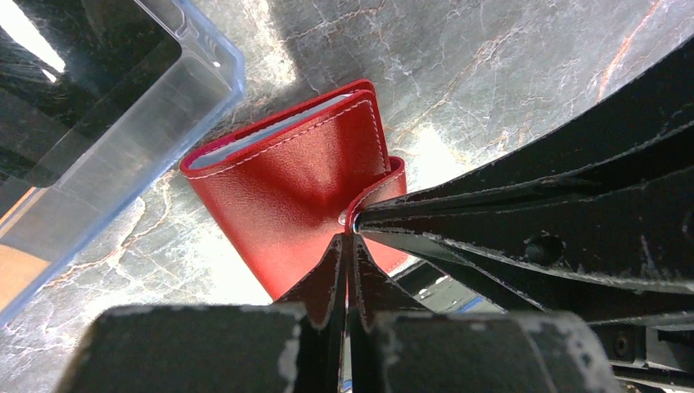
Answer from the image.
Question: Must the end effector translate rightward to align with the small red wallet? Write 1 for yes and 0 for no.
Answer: 0

